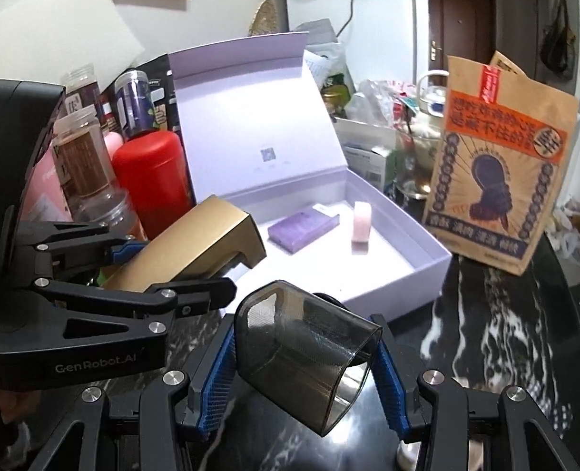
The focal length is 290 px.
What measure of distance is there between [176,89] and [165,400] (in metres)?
0.448

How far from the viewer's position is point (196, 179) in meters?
0.377

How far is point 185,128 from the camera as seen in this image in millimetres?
384

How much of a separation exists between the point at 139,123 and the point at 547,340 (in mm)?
585

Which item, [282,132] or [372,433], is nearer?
[372,433]

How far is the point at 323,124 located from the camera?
16.57 inches

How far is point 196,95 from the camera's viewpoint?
39.5 centimetres

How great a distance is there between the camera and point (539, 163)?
214mm

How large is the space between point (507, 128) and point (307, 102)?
295 millimetres

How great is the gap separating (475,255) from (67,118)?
0.509 metres

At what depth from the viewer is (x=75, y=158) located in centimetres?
26.4

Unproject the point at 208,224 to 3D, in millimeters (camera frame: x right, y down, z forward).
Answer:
(-46, -6, 161)

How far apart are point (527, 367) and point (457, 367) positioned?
8.2 centimetres

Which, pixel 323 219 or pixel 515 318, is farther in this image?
pixel 323 219

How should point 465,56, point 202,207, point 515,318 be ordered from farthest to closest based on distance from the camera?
point 465,56, point 515,318, point 202,207

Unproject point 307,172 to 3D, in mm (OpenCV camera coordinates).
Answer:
(24, -89, 406)

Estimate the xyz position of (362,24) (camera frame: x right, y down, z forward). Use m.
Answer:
(0.236, -0.723, 0.792)

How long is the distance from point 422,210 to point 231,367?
397 mm

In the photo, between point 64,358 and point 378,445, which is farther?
point 378,445

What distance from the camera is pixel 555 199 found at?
0.712 feet

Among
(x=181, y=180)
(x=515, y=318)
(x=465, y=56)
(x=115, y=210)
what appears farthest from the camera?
(x=465, y=56)

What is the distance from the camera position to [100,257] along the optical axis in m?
0.155

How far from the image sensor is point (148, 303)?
0.113m
